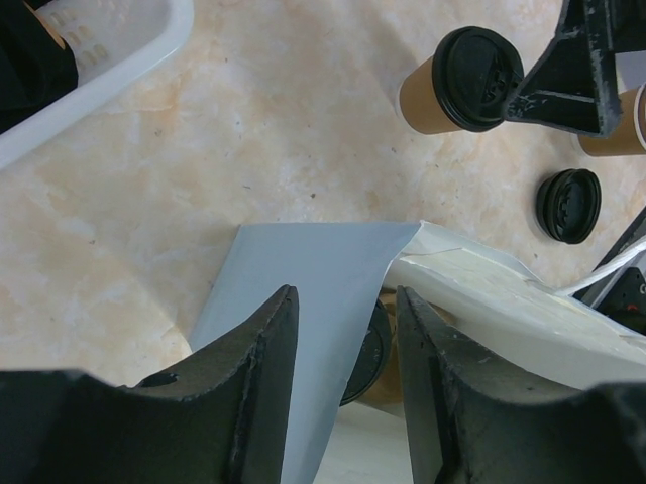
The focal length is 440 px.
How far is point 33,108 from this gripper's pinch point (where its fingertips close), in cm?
22.7

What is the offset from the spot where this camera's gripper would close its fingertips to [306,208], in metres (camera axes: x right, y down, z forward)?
(-0.023, -0.051, 0.265)

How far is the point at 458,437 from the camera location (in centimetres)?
6.5

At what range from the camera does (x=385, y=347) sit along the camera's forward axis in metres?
0.308

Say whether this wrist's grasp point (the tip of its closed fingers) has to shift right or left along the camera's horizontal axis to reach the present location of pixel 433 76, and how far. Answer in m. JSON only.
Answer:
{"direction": "right", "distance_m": 0.085}

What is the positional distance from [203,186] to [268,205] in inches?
2.32

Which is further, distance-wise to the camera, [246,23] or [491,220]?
[491,220]

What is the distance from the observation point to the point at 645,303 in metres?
0.601

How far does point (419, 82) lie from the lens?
0.395 m

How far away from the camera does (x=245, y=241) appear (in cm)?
36.0

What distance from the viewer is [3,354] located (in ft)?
1.070

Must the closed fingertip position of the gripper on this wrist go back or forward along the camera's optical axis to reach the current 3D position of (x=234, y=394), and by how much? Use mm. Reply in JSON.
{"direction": "back", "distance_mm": 79}

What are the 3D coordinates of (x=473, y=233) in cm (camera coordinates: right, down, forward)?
(17.3, -1.0, 49.0)

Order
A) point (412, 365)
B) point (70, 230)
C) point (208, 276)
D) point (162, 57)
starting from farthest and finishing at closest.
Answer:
point (208, 276), point (70, 230), point (162, 57), point (412, 365)

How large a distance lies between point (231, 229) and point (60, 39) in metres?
0.184

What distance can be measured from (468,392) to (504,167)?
49.4 centimetres

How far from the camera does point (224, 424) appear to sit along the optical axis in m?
0.061

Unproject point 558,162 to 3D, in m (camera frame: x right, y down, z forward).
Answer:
(0.302, -0.102, 0.540)

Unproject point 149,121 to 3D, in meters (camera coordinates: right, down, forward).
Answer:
(-0.140, -0.098, 0.360)

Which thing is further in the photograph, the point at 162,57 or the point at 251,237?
the point at 251,237

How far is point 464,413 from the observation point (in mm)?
62

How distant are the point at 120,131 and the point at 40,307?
146mm

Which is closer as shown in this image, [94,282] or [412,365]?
[412,365]

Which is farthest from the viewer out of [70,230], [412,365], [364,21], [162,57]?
[364,21]

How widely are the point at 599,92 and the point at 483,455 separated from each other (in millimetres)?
249

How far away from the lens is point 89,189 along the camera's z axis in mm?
344

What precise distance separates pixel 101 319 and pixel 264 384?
1.016ft
